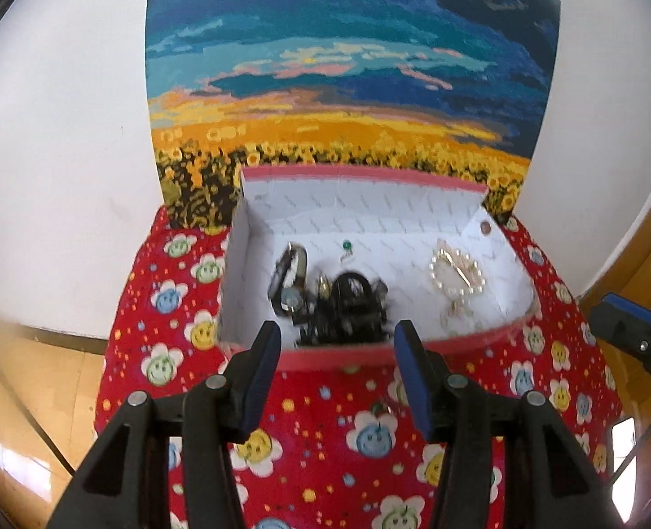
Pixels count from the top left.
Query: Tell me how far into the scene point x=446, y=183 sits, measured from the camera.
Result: approx. 0.266 meters
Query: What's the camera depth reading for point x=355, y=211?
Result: approx. 0.298 meters
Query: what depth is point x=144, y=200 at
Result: approx. 0.328 meters
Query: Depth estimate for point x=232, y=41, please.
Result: approx. 0.181 meters
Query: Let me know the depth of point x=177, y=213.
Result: approx. 0.292 meters
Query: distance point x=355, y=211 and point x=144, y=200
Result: approx. 0.298 meters
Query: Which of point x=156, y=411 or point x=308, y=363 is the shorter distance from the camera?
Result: point x=156, y=411
